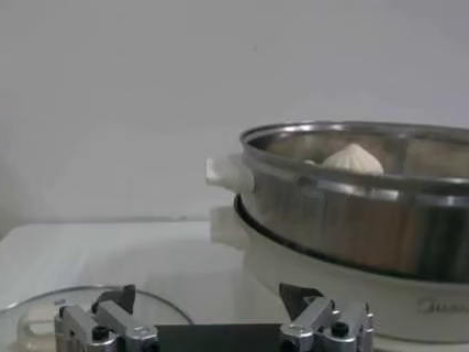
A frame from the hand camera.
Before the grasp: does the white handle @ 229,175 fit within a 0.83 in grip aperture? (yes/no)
no

